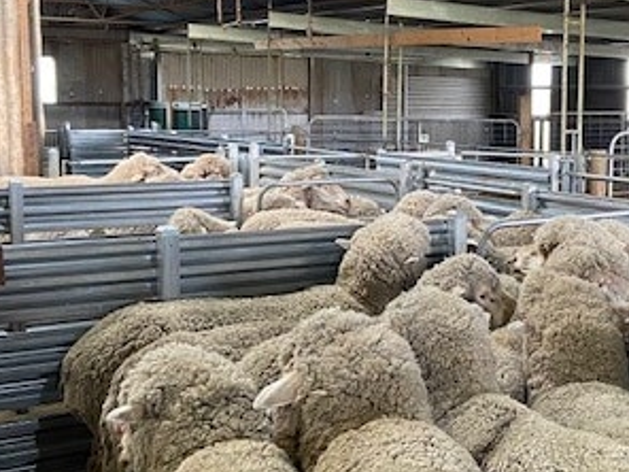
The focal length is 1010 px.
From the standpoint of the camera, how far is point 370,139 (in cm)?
2263

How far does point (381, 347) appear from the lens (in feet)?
10.5

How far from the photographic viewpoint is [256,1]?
2266 centimetres

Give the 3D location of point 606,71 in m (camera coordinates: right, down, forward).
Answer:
(8.20, -4.64, 27.69)

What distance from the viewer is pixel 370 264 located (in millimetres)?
5072

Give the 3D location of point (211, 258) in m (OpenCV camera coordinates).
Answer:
(-0.50, 0.11, 5.03)

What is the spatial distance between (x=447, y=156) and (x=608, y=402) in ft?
24.4

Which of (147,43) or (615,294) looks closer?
(615,294)

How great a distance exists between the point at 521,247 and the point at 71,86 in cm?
2410

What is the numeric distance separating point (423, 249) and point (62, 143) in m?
10.4

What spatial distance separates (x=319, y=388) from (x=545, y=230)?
2739 mm

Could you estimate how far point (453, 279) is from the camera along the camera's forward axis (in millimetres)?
4738

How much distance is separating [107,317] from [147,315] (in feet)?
0.63

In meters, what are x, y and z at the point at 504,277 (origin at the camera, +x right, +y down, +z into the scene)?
(1.02, 0.22, 5.35)

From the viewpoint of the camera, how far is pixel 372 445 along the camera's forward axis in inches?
113

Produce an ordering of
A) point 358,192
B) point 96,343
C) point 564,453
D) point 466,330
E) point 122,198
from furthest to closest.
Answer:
point 358,192 → point 122,198 → point 96,343 → point 466,330 → point 564,453

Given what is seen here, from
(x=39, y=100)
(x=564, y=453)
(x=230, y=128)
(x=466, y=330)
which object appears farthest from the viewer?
(x=230, y=128)

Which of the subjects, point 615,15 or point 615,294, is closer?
point 615,294

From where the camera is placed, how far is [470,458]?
9.41ft

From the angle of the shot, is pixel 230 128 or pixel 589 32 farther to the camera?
pixel 230 128

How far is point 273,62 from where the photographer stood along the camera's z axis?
2852cm

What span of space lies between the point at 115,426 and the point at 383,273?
1811mm

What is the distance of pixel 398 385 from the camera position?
3108mm
